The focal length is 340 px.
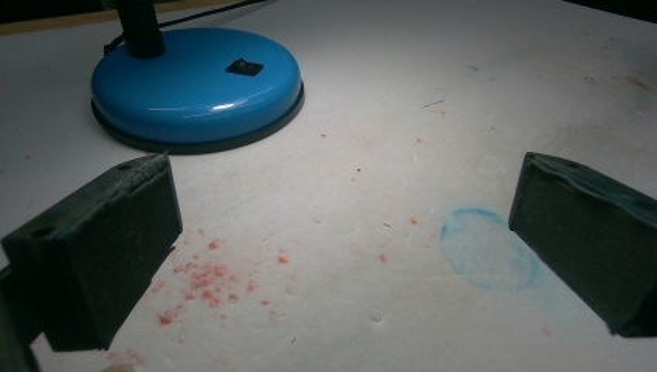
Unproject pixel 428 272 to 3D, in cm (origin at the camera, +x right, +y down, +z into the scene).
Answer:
(4.5, 3.9, 15.2)

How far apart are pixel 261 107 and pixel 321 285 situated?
0.118 metres

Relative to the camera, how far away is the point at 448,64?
31.2 cm

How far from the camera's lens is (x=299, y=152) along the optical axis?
207 mm

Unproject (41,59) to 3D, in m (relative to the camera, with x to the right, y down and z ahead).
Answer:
(-0.235, -0.103, 0.273)

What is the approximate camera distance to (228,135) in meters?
0.201

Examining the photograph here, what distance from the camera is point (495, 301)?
0.143 metres

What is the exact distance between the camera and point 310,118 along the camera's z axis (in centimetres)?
23.5

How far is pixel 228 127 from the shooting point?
199mm

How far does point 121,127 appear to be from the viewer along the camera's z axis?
0.649 feet

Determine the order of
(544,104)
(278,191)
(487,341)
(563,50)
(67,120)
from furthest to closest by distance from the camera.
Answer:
(563,50) > (544,104) > (67,120) > (278,191) > (487,341)

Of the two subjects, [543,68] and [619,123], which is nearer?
[619,123]

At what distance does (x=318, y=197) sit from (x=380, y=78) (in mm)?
150

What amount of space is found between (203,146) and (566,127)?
254mm

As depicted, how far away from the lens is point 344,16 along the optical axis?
1.280 feet

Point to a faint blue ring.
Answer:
(488, 248)

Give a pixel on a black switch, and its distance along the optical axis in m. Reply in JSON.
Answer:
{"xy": [244, 67], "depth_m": 0.227}

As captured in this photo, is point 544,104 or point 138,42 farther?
point 544,104

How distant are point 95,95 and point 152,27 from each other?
0.198ft
